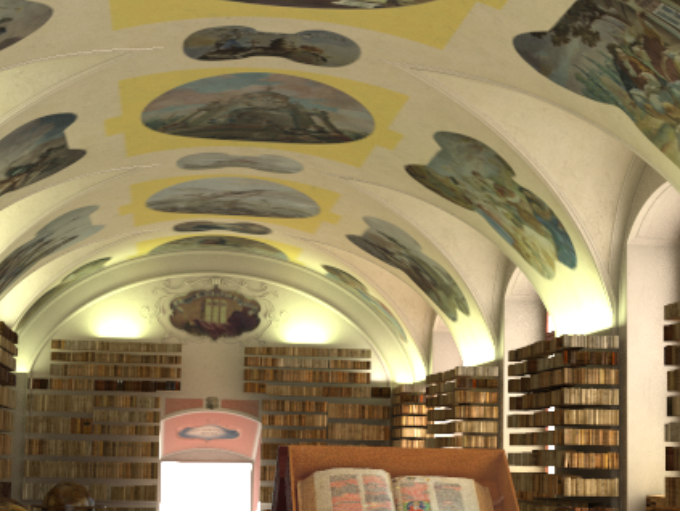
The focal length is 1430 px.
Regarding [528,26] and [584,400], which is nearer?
[528,26]

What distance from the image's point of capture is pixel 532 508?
902 inches

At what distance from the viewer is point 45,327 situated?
3806cm

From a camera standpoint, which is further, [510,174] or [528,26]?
[510,174]

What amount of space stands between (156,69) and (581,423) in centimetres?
813

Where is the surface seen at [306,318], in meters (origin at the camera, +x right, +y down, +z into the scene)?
(-0.92, 1.74, 38.95)

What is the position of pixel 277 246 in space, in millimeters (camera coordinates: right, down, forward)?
(-1632, -226, 37214)

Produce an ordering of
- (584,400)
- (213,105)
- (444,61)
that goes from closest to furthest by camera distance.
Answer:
1. (444,61)
2. (584,400)
3. (213,105)

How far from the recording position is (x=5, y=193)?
2413 centimetres

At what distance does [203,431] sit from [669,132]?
81.3 ft

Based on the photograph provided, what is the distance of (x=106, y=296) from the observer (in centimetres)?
3835

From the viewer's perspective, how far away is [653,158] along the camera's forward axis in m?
17.8

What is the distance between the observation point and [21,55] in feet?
58.1

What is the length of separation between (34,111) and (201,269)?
18.5 meters

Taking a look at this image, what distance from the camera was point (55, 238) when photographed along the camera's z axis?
30694mm

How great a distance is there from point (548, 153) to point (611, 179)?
1.09 metres

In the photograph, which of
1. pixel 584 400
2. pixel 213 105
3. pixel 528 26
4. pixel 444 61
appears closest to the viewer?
pixel 528 26

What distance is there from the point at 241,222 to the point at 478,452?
26.5 m

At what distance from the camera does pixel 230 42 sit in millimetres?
19434

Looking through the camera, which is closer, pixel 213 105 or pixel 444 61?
pixel 444 61

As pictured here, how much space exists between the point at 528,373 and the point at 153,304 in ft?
54.8

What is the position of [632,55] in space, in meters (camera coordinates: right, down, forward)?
(3.28, -2.24, 15.97)

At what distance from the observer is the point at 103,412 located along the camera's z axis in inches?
1461
